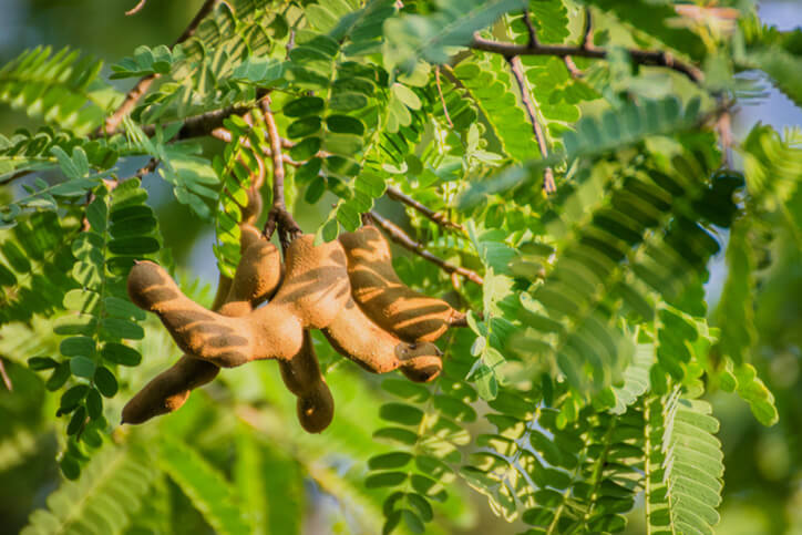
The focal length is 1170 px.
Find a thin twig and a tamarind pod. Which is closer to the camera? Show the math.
Thin twig: pixel (587, 53), depth ≈ 49.0 cm
Tamarind pod: pixel (196, 369), depth ≈ 54.5 cm
Comparison: 49.0 < 54.5
Answer: thin twig
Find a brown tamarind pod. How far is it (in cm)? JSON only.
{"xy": [260, 326], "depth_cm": 53.2}
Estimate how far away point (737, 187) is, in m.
0.466
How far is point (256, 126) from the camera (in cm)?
64.6
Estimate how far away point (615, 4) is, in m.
0.477
